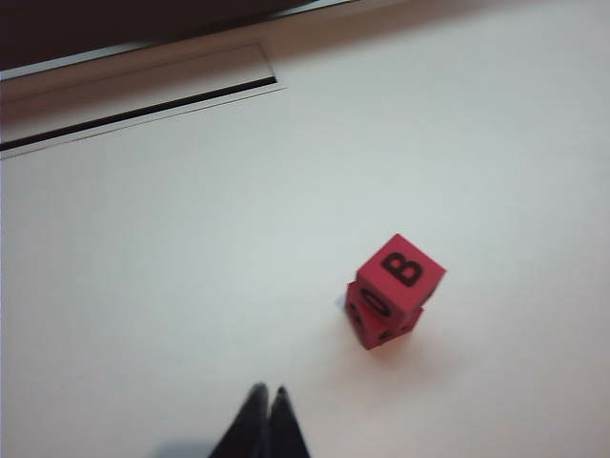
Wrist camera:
**Question:** How far off is point [568, 115] from whoever took this picture? Round it.
**Answer:** 57 cm.

**Question:** Checking: how far is point [402, 152] from my camera right now? Round it.
**Answer:** 54 cm.

**Question:** In this picture, how far from the camera is point [494, 391]? Round it.
**Answer:** 39 cm.

**Question:** point [309, 104] or point [281, 208] nearer to camera
**Answer:** Point [281, 208].

**Question:** What depth would a depth sensor at the camera report for point [20, 167]? Round it.
**Answer:** 54 cm.

